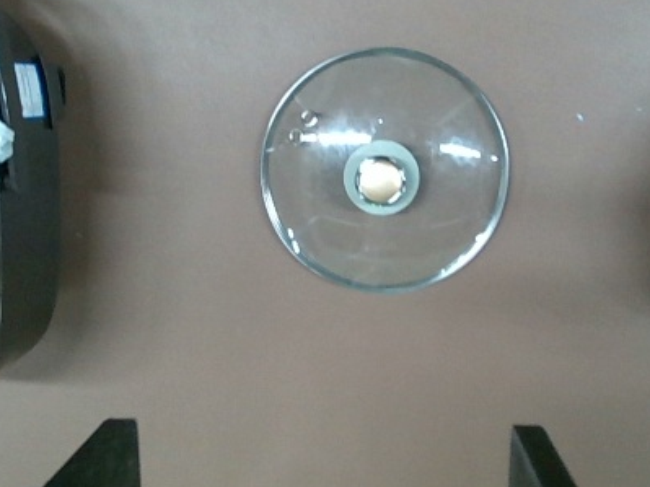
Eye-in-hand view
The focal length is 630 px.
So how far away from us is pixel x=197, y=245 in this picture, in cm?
Approximately 65.2 centimetres.

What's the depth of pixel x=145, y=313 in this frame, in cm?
About 67.4 centimetres.

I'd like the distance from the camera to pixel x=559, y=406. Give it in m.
0.652 metres, roughly.

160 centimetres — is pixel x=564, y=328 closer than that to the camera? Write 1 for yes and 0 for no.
1

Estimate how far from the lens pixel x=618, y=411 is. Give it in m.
Estimated at 0.647 metres.

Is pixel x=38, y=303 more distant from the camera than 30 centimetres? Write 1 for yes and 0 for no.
1

